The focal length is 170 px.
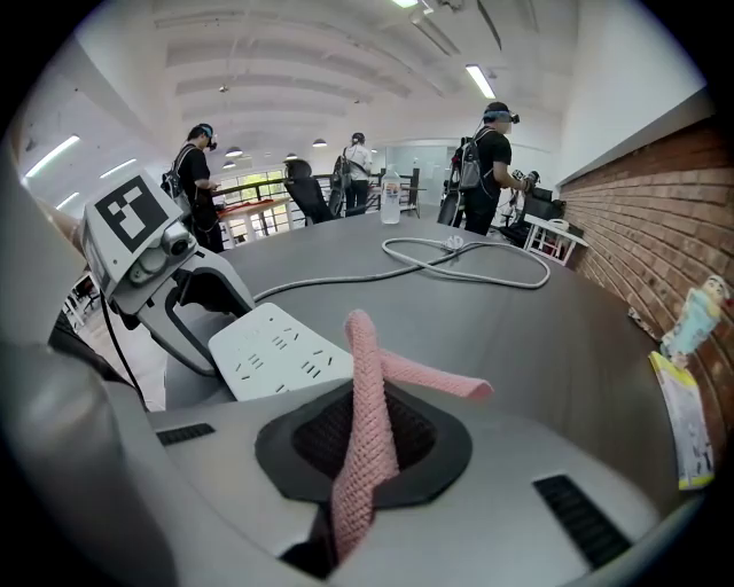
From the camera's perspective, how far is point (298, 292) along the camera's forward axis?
251 millimetres

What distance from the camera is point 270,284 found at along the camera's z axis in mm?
269

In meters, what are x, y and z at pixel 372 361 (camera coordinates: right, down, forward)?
(0.001, 0.041, 0.095)

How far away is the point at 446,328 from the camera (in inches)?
7.59

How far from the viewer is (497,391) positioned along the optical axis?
124 millimetres

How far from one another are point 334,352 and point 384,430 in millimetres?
75

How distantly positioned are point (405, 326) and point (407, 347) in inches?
1.23

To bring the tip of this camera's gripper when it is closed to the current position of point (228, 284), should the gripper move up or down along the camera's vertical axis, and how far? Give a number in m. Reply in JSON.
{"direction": "up", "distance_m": 0.060}

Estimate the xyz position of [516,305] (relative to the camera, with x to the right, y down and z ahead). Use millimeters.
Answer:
(232, 23, 223)

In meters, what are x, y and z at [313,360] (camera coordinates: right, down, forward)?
(-0.044, 0.055, 0.126)

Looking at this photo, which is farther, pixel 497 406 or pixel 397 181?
pixel 397 181

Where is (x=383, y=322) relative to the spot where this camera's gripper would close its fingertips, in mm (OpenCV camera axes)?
(24, -15, 95)

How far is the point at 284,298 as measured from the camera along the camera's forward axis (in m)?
0.240

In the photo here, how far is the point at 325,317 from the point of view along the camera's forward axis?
0.210m

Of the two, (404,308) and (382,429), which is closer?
(382,429)

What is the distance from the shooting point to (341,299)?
0.782ft

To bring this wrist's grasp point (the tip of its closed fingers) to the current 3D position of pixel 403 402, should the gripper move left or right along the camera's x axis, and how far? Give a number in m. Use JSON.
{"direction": "right", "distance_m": 0.022}

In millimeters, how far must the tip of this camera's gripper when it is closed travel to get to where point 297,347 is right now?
61

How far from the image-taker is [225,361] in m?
0.118

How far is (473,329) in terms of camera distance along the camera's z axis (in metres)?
0.189

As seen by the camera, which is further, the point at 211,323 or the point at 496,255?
the point at 496,255

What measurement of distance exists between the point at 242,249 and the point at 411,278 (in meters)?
0.467

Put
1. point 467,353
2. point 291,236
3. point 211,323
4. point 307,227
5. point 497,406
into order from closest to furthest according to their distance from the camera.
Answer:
point 497,406, point 467,353, point 211,323, point 291,236, point 307,227

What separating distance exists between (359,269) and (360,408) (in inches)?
9.95

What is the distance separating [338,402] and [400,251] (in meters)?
0.350

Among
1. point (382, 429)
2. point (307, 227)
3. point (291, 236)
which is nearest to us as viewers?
point (382, 429)

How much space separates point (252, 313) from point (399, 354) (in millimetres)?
164
